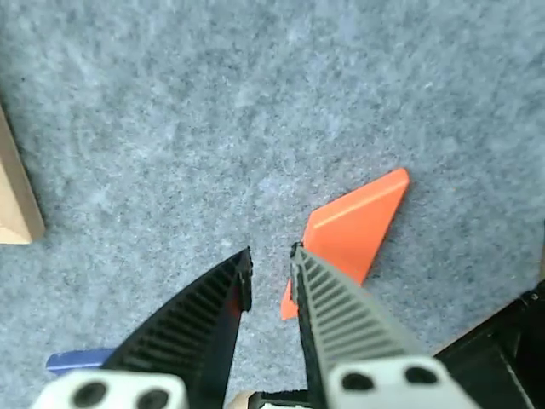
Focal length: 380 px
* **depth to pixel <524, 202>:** 5.0 inches
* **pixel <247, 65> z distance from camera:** 4.3 inches
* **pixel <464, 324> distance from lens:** 6.2 inches
